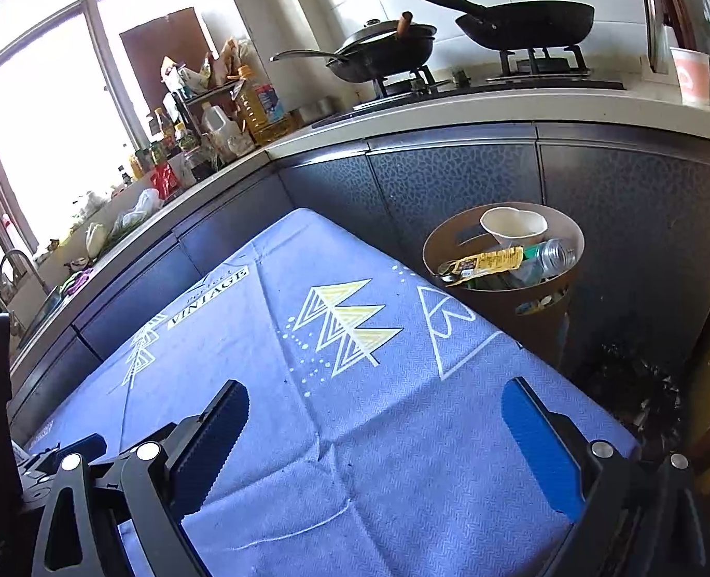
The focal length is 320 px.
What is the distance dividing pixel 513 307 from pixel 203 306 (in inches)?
17.16

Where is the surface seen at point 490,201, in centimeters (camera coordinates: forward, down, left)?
(54.6, -16.4, -25.0)

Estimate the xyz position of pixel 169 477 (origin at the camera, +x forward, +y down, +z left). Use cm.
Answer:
(6.3, 4.8, 5.0)

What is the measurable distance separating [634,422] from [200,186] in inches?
52.14

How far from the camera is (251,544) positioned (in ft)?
0.56

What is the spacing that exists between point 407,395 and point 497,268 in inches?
6.81

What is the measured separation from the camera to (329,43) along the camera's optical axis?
1008mm

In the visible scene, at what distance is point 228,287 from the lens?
0.48 meters

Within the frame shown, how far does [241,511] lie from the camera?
7.61 inches

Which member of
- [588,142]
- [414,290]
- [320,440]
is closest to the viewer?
[320,440]

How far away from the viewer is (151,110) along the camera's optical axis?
1.07 meters

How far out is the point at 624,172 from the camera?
328 millimetres

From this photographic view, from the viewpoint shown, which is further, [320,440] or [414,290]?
[414,290]

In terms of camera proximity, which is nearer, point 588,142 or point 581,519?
point 581,519

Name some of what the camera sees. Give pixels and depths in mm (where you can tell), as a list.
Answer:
- clear plastic bottle (552, 255)
- round brown waste bin (501, 289): 324 mm
- dark cabinet fronts (630, 227): 366 mm
- yellow wrapper (496, 259)
- white paper cup (514, 226): 385 mm

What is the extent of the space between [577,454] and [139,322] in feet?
3.02

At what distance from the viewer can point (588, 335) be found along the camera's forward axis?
0.54 m

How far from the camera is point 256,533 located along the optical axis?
6.92 inches
